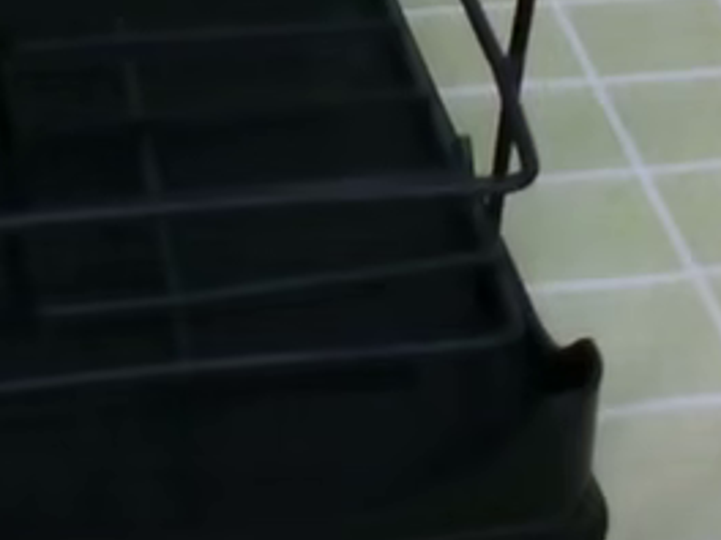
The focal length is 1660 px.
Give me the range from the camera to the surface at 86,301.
14.6 inches
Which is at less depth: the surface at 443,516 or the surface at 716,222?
the surface at 443,516
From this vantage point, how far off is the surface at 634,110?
18.3 inches
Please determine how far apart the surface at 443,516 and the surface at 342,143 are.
4.6 inches
